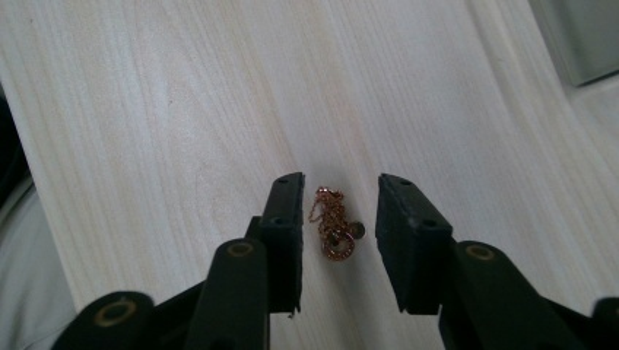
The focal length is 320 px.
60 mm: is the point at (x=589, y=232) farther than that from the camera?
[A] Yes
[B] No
A
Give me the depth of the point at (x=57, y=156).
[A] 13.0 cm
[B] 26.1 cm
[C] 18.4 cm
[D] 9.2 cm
A
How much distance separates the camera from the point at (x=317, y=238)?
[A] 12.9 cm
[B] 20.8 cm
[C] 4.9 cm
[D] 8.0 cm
A
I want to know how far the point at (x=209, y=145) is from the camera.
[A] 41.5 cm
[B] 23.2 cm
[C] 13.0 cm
C
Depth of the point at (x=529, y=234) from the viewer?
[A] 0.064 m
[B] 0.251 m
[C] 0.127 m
C
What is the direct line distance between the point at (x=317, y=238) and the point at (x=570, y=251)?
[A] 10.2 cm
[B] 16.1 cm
A
